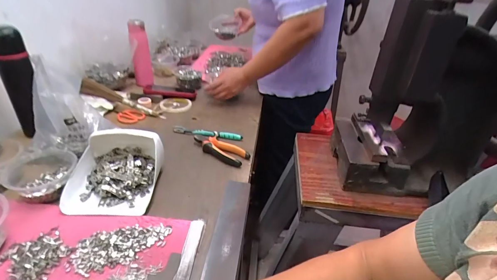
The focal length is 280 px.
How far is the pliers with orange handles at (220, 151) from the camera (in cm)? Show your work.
Opposite edges: (194, 135), (248, 159)
Real size across the line of sight: about 14.7 cm
Size in pixels = sqrt((248 - 194)^2 + (159 - 135)^2) = 59 px
Distance = focal length * real size / size in pixels = 280 * 14.7 / 59 = 69.8 cm
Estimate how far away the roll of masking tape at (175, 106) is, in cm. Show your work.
Opposite edges: (159, 105), (191, 105)
Real size across the line of sight: about 10.4 cm
Size in pixels = 191 - 159 = 32 px
Distance = focal length * real size / size in pixels = 280 * 10.4 / 32 = 91.0 cm
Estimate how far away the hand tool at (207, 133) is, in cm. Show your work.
Opposite edges: (172, 128), (242, 137)
Real size across the line of sight: about 19.1 cm
Size in pixels = sqrt((242 - 172)^2 + (137 - 128)^2) = 71 px
Distance = focal length * real size / size in pixels = 280 * 19.1 / 71 = 75.3 cm
